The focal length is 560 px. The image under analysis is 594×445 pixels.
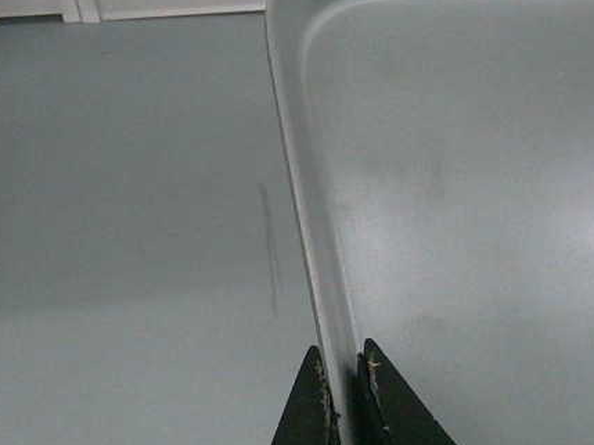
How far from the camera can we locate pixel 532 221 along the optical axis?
0.390ft

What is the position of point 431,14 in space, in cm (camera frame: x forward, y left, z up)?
(14.1, -3.3, 5.2)

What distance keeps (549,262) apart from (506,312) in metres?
0.02

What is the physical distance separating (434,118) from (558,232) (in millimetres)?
37

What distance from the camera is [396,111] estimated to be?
129 mm

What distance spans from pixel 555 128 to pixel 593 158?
0.035ft

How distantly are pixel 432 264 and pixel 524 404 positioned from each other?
31mm

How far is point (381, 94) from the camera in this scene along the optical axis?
5.16 inches

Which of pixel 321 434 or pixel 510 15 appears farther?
pixel 510 15

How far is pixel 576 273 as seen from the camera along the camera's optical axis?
115mm

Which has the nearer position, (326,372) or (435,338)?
(326,372)

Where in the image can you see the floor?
[86, 243]

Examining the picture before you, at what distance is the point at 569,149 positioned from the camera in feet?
0.42

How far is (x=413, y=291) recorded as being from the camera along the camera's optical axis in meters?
0.11

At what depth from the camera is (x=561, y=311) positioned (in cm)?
11.1

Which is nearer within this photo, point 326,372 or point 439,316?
point 326,372

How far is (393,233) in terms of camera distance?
0.12 m

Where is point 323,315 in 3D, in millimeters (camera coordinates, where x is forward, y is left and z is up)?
(96, -4, -16)
